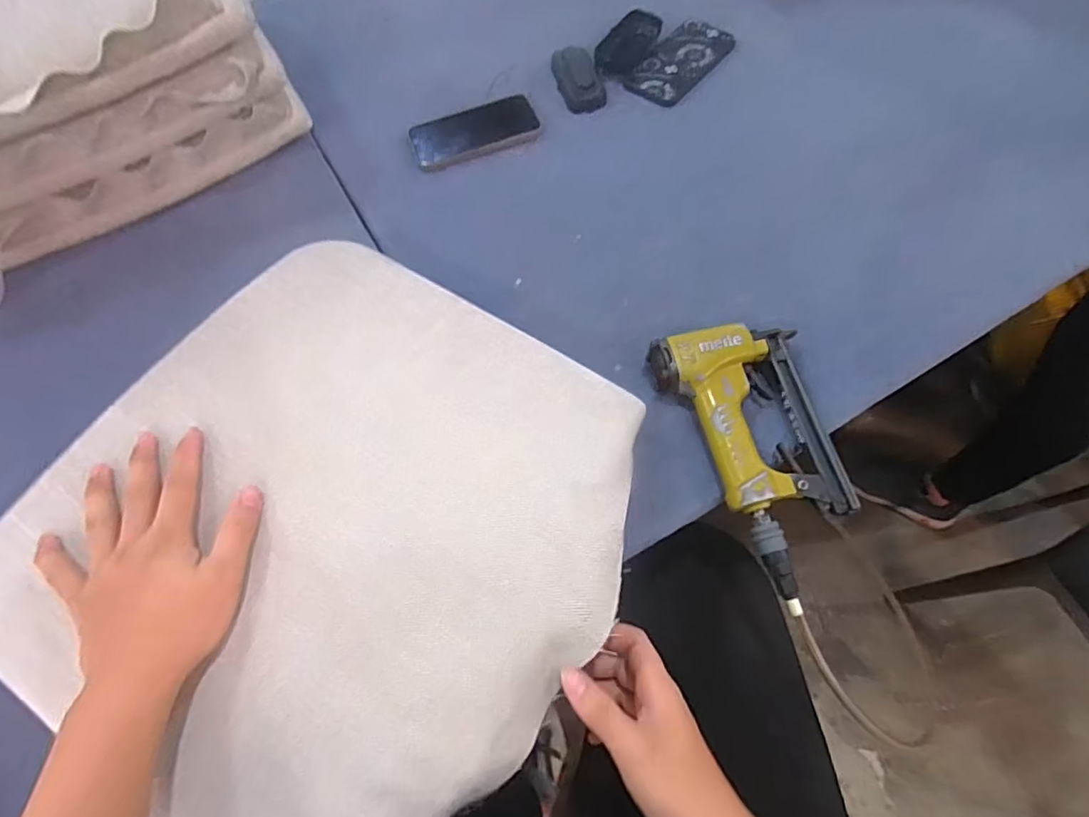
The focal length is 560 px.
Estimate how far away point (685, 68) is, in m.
0.745
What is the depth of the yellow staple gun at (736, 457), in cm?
50.1
